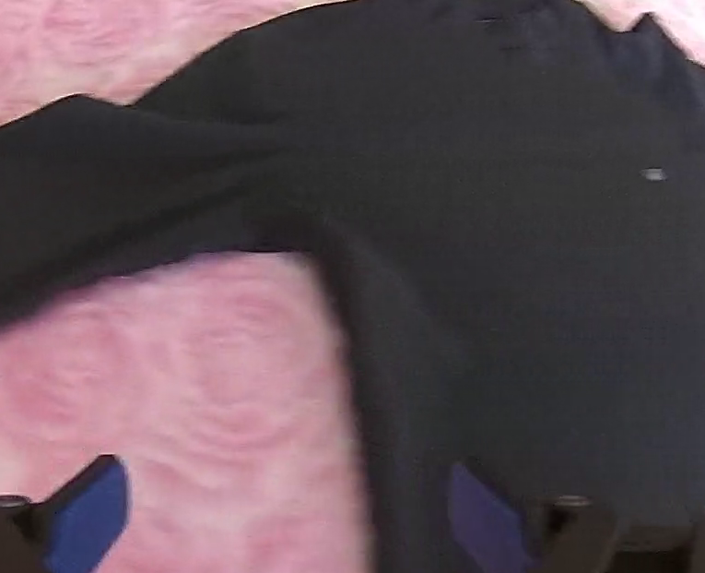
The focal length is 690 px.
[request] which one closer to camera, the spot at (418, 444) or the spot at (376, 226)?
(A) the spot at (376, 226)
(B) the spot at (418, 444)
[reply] B
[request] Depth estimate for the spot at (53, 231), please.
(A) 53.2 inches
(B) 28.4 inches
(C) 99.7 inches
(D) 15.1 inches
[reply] D
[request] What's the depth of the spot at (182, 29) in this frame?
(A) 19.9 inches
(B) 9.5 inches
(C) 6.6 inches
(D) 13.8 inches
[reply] A
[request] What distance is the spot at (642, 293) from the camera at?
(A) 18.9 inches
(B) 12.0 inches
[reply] A
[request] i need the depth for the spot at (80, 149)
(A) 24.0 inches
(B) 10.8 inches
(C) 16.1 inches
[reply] C
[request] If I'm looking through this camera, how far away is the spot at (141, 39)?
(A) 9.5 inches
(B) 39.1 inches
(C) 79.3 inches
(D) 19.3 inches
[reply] D
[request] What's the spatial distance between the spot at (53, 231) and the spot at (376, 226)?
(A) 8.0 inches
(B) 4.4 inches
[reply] A
